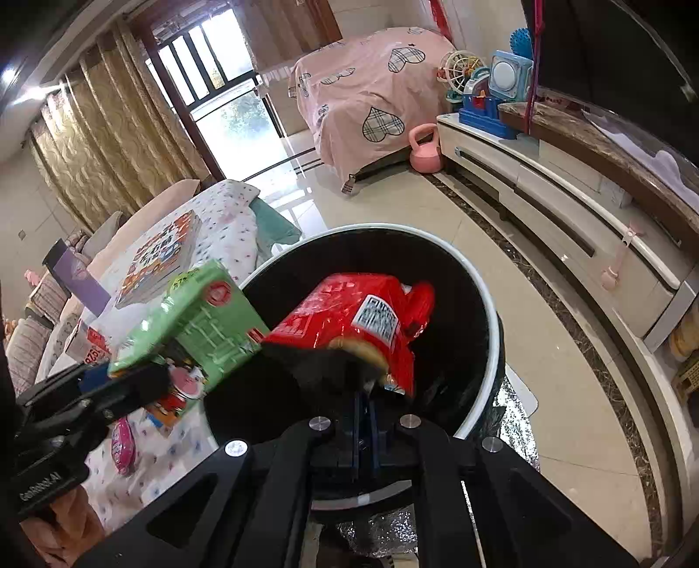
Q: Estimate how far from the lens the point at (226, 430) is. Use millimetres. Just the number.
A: 145
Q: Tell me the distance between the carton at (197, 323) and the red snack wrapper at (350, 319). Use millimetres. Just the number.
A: 75
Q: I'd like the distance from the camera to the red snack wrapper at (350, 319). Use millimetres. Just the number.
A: 105
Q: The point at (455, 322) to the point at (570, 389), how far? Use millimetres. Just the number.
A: 574
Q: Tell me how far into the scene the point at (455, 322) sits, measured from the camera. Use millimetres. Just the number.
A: 173
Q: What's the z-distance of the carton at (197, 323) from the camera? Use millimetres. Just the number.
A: 114
